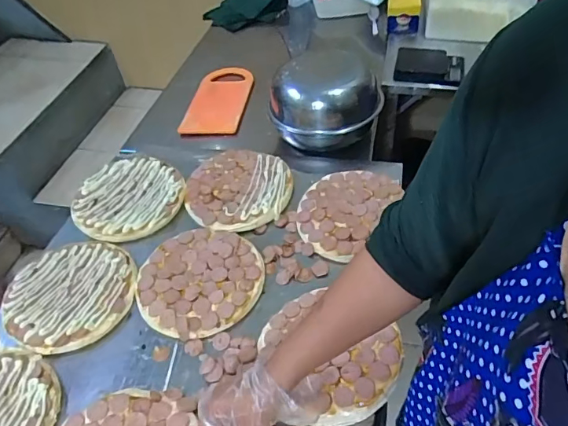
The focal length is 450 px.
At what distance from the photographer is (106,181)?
0.90 m

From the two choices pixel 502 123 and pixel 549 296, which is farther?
pixel 502 123

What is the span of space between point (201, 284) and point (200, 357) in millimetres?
116

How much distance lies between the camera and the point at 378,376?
57.9 centimetres

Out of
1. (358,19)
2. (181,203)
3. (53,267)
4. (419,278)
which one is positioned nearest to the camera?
(419,278)

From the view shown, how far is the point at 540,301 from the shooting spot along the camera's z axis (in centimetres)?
20.0

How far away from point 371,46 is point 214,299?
1.12 meters

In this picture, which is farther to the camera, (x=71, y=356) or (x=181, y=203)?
(x=181, y=203)

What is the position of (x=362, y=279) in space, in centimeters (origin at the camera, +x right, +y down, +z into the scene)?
(8.1, 6.8, 45.7)

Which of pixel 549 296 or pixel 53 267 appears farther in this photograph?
pixel 53 267

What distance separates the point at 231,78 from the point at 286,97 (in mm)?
386

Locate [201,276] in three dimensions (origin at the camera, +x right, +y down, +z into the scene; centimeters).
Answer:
(-13.3, 10.3, 74.0)

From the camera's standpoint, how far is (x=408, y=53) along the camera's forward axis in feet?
4.13

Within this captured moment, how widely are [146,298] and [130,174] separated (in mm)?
299

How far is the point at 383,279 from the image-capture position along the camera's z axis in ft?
1.49

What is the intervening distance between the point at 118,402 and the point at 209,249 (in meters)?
0.27

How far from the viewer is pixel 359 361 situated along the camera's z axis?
0.60 metres

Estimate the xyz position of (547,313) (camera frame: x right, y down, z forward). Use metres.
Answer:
(0.117, 0.045, 0.192)

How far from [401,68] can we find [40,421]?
1.09 metres

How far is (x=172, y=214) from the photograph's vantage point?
0.84m

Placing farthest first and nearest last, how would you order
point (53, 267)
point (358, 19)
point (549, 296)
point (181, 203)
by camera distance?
point (358, 19) → point (181, 203) → point (53, 267) → point (549, 296)

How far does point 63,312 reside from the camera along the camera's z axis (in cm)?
71.1

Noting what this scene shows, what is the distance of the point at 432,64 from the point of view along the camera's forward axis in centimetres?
121.6
